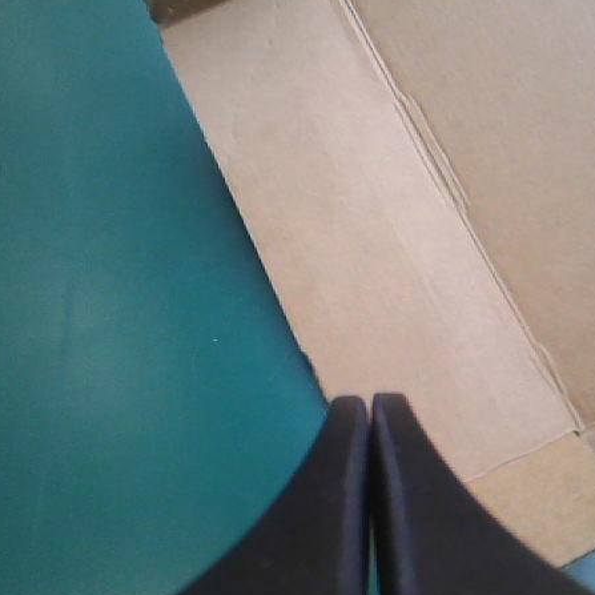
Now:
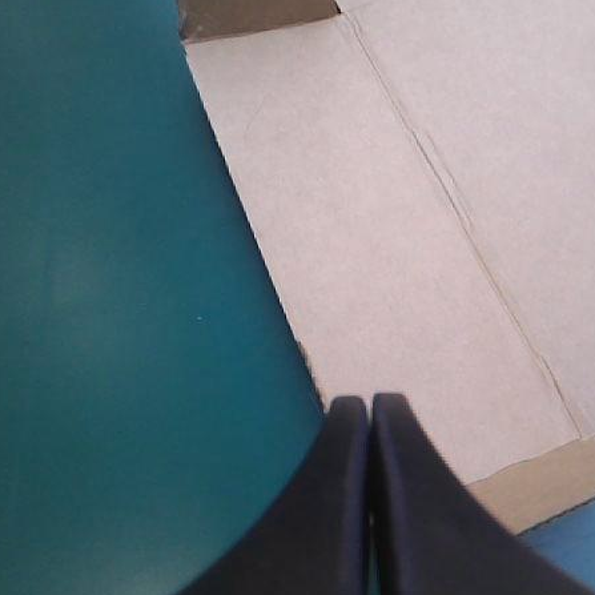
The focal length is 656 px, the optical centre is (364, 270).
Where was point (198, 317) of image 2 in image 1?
[214, 340]
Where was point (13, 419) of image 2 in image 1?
[36, 444]
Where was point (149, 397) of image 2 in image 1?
[167, 418]
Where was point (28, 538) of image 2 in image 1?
[51, 559]
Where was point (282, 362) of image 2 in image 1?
[295, 381]
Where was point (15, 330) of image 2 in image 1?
[37, 358]
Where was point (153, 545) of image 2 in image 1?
[173, 562]
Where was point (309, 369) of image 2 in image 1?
[321, 387]
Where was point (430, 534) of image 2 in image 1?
on the gripper
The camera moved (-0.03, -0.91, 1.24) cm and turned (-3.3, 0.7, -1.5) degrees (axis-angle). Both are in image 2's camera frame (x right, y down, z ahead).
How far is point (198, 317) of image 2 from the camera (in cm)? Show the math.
Match in image 1: (214, 340)
Lens distortion: small
With the camera's turn undone = (214, 340) rotated by (3.3, -0.7, 1.5) degrees = (205, 298)
Parallax in y = 298 - 317 = -19 px
Pixels from centre = 298 - 270 = 28 px
Depth = (focal length * move down - pixels from centre * move ahead) / parallax = (656 * (-0.91) - 28 * 1.24) / (-19) = (-596.96 - 34.72) / (-19) = -631.68 / (-19) = 33.2 cm
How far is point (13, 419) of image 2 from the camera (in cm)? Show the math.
Match in image 1: (36, 444)
Lens distortion: small
With the camera's turn undone = (36, 444) rotated by (3.3, -0.7, 1.5) degrees = (26, 396)
Parallax in y = 396 - 419 = -23 px
Pixels from centre = 396 - 270 = 126 px
Depth = (focal length * move down - pixels from centre * move ahead) / parallax = (656 * (-0.91) - 126 * 1.24) / (-23) = (-596.96 - 156.24) / (-23) = -753.2 / (-23) = 32.7 cm
